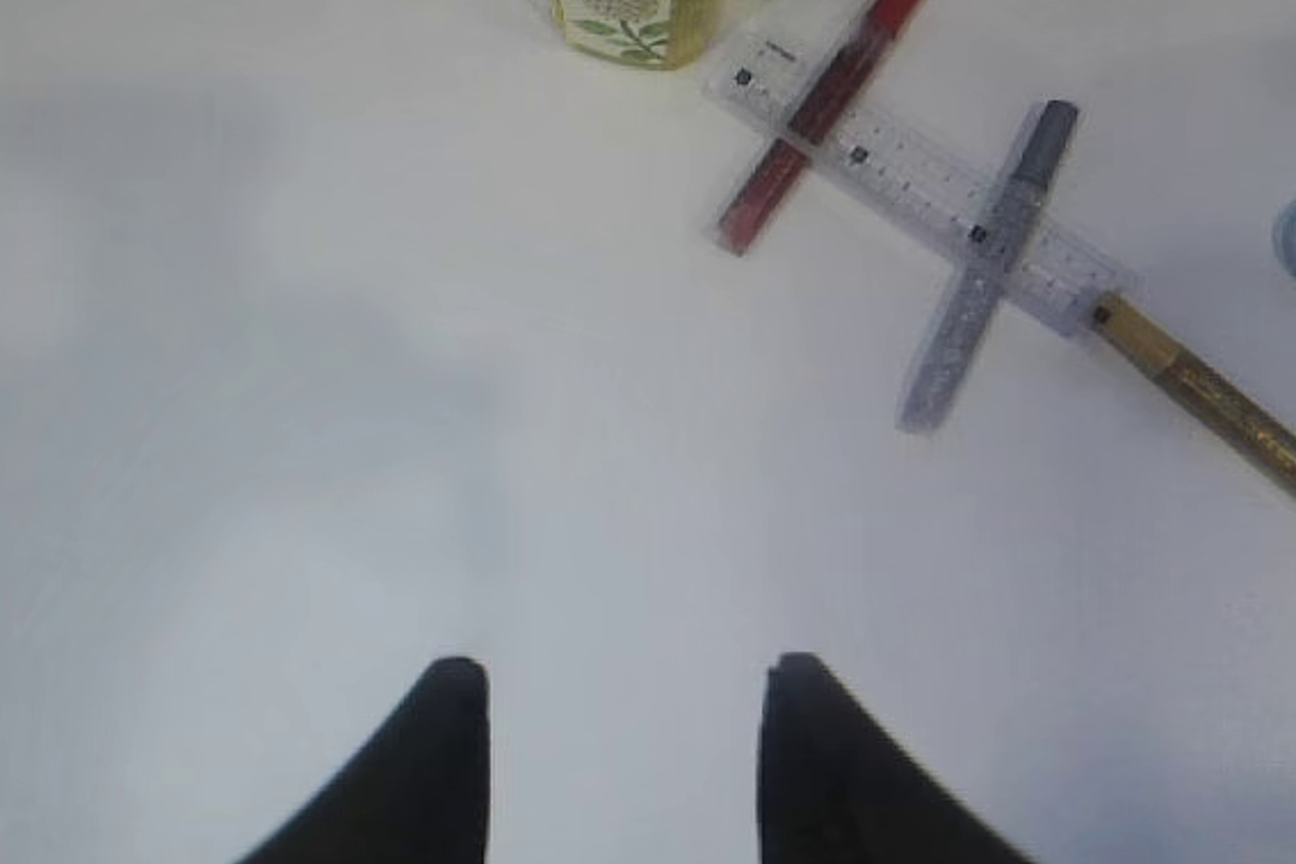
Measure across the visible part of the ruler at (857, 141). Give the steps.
Actual size: about 16.1 cm
Endpoints: (727, 52), (1096, 304)
Apparent size = sqrt((1096 - 727)^2 + (304 - 52)^2) = 447 px
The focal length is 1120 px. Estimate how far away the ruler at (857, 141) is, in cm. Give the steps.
Depth = focal length * actual size / apparent size = 1120 * 16.1 / 447 = 40.3 cm
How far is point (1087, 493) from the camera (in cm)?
39.3
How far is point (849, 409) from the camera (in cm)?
40.0
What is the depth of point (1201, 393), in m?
0.387
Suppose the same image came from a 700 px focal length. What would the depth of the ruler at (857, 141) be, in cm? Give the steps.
Depth = focal length * actual size / apparent size = 700 * 16.1 / 447 = 25.2 cm
